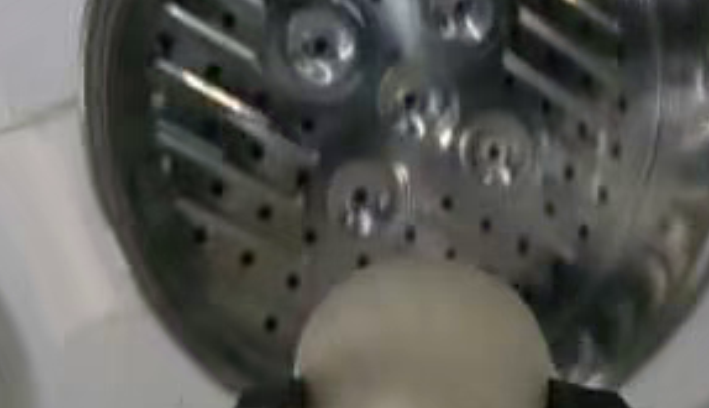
depth at the perforated tray at pixel column 406, row 97: 38.6 cm
viewer distance to the spot at pixel column 678, row 25: 39.5 cm
closer one (the spot at pixel column 1, row 263, the spot at pixel column 161, row 107): The spot at pixel column 161, row 107
distance between the spot at pixel column 176, row 77 and the perforated tray at pixel column 406, row 97: 10.6 cm
viewer distance to the spot at pixel column 487, row 243: 40.3 cm
